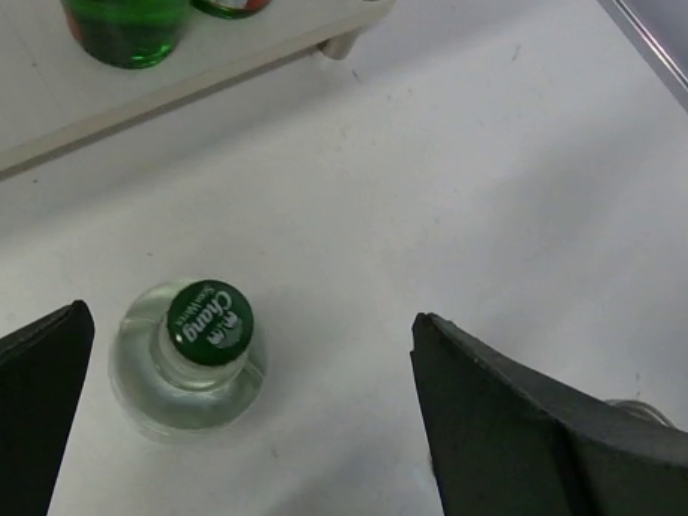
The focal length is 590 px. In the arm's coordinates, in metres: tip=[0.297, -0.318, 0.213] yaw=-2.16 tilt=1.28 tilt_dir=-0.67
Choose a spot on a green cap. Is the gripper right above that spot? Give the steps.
Green cap: pixel (210, 320)
Spot straight below the gripper: (229, 348)
Error right in the image ≈ -0.006 m
Error up in the image ≈ 0.008 m
Image right, in the arm's axes = (cos(yaw), sin(yaw)) = (cos(-2.16), sin(-2.16)) = (-0.556, -0.831)
Image up, in the arm's axes = (-sin(yaw), cos(yaw)) = (0.831, -0.556)
Move = error right * image right + error up * image up = -0.006 * (-0.556, -0.831) + 0.008 * (0.831, -0.556) = (0.010, 0.001) m
Goal = tip + move = (0.297, -0.318) + (0.010, 0.001) = (0.307, -0.317) m
Length of the move = sqrt(0.010^2 + 0.001^2) = 0.010 m
Lined up (within 0.02 m)? 0.010 < 0.02, so yes
